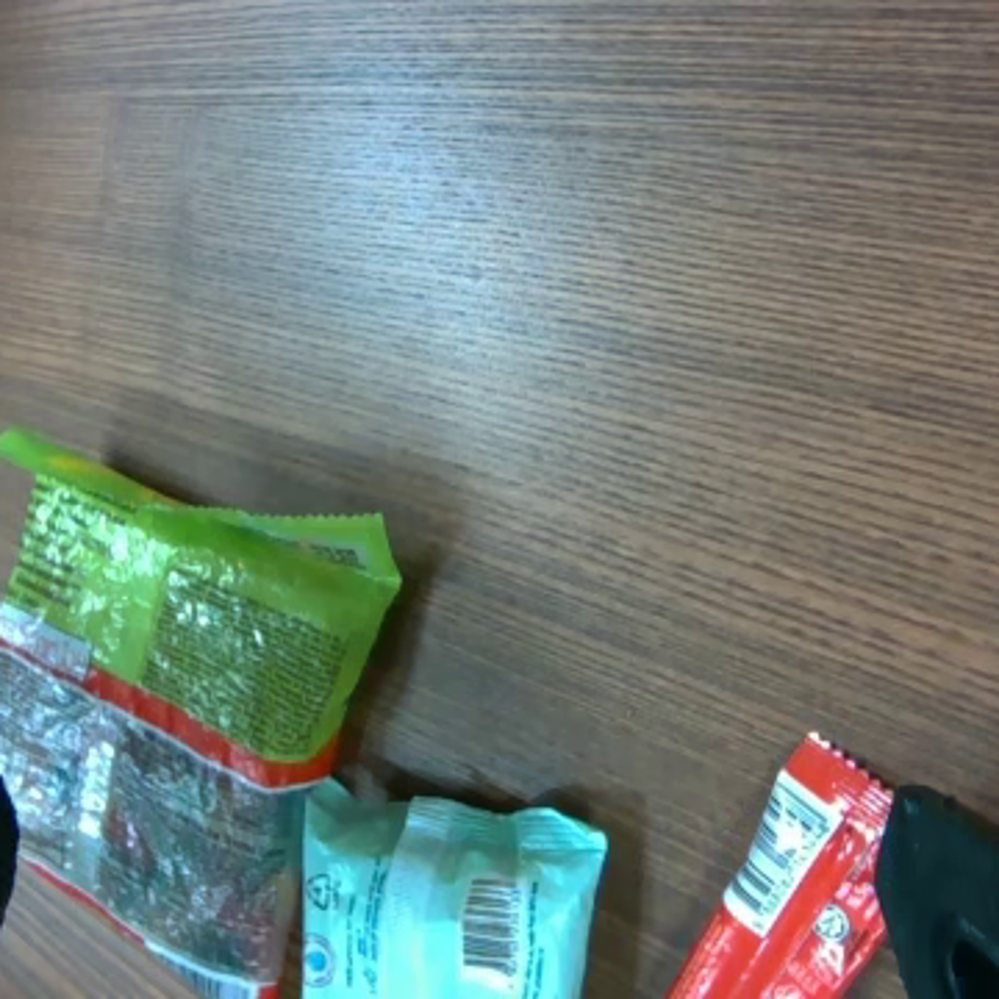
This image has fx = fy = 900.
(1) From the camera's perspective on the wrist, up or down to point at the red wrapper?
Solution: It's down.
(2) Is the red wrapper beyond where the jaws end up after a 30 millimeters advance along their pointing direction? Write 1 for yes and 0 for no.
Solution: 1
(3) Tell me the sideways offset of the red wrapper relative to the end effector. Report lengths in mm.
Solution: Close to 74 millimeters right.
